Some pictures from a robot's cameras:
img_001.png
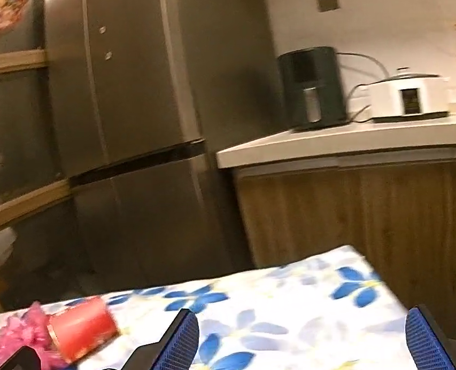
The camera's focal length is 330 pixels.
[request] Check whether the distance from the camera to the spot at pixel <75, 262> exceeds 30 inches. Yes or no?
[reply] Yes
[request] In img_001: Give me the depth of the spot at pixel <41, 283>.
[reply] The distance from the camera to the spot at pixel <41, 283> is 48 inches.
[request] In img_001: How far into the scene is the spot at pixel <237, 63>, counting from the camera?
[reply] The camera's distance to the spot at pixel <237, 63> comes out to 43 inches.
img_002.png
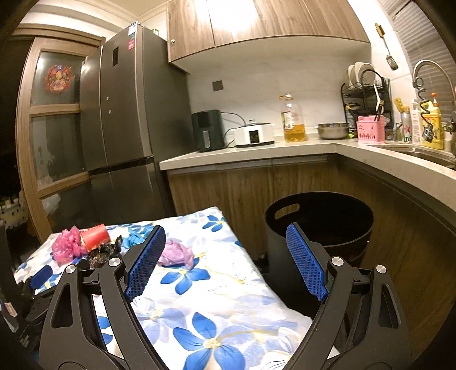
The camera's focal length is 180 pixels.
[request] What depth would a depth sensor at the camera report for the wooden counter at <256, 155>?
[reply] Relative to the camera, the wooden counter at <256, 155> sits at a depth of 33 inches.
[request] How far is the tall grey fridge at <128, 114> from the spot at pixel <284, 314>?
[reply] The distance of the tall grey fridge at <128, 114> from the spot at pixel <284, 314> is about 42 inches.
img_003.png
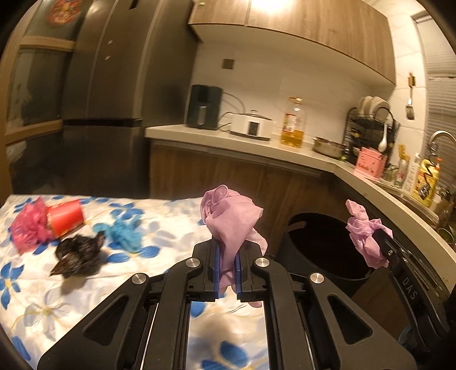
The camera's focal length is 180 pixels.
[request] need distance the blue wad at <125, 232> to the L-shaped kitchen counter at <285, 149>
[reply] Measured point to point, the blue wad at <125, 232> and the L-shaped kitchen counter at <285, 149> are 30 inches apart.
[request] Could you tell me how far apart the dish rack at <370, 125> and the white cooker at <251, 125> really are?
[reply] Measured point to point, the dish rack at <370, 125> and the white cooker at <251, 125> are 37 inches apart.
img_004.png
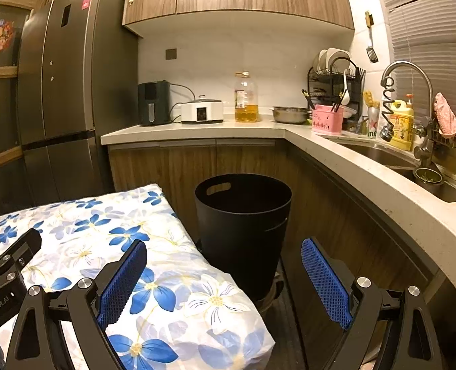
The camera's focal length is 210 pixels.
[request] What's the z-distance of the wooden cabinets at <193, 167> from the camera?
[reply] The estimated depth of the wooden cabinets at <193, 167> from the camera is 41 inches.
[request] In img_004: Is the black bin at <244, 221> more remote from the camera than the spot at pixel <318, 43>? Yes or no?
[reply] No
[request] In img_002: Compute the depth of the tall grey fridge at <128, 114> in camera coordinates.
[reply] The estimated depth of the tall grey fridge at <128, 114> from the camera is 33 inches.
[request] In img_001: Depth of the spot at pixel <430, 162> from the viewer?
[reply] Measured from the camera, the spot at pixel <430, 162> is 26 inches away.
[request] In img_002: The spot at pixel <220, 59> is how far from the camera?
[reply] Relative to the camera, the spot at pixel <220, 59> sits at a depth of 45 inches.
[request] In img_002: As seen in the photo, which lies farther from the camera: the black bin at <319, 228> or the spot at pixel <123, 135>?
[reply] Comparing the black bin at <319, 228> with the spot at pixel <123, 135>, the object at greater depth is the spot at pixel <123, 135>.
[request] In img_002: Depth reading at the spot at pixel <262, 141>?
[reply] The spot at pixel <262, 141> is at a depth of 42 inches.
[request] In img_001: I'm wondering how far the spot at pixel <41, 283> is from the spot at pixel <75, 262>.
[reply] As the crow flies, the spot at pixel <75, 262> to the spot at pixel <41, 283> is 8 inches.
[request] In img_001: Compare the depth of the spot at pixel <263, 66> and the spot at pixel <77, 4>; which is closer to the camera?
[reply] Between the spot at pixel <263, 66> and the spot at pixel <77, 4>, the one more in the foreground is the spot at pixel <77, 4>.
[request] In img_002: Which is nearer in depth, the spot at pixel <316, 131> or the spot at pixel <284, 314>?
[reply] Of the spot at pixel <316, 131> and the spot at pixel <284, 314>, the lower depth value goes to the spot at pixel <284, 314>.
